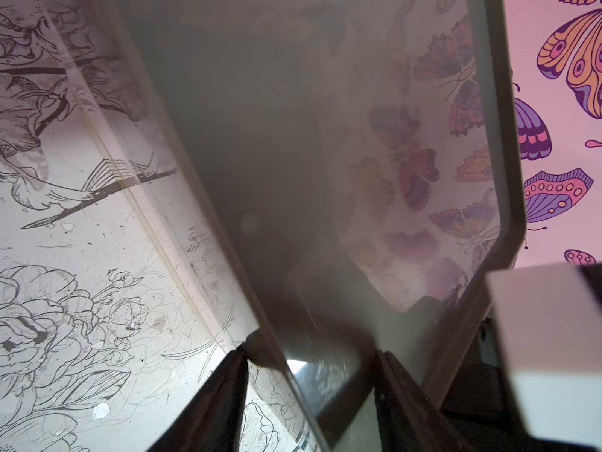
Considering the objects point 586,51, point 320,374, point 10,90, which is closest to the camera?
point 320,374

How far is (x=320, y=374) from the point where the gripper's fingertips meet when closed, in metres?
0.004

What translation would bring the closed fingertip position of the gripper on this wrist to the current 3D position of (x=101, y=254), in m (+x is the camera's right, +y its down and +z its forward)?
(-0.165, -0.028, 0.117)

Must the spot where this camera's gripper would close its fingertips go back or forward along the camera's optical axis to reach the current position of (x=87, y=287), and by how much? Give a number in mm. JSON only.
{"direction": "forward", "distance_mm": 113}

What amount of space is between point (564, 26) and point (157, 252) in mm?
717

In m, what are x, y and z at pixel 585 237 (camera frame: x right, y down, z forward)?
(0.564, 0.022, 0.477)

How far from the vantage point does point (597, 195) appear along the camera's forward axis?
44.8 cm

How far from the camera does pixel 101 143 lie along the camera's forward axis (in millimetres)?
209

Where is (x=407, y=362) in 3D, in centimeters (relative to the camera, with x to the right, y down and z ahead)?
(5.1, 6.0, 11.9)

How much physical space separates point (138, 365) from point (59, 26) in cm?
25.8

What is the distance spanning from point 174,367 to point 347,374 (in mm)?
211

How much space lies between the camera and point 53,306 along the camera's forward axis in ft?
0.651

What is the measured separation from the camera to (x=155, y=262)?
0.234 meters

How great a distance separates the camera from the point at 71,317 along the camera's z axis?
0.670 ft

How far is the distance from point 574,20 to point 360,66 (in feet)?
2.055

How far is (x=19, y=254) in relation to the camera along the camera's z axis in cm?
18.7

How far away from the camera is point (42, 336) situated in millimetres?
196

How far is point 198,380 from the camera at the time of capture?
0.849ft

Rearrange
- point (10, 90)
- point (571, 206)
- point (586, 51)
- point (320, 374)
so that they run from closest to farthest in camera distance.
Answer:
point (320, 374), point (10, 90), point (586, 51), point (571, 206)

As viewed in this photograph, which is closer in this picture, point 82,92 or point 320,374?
point 320,374

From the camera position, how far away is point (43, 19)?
18.8 centimetres

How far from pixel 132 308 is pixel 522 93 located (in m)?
0.728

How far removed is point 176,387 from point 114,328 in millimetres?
79

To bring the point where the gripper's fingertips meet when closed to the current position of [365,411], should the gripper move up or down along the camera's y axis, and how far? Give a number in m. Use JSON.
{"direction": "down", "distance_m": 0.020}

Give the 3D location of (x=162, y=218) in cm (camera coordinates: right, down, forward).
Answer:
(-12.4, -0.7, 23.5)

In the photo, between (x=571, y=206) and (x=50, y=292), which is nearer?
(x=50, y=292)
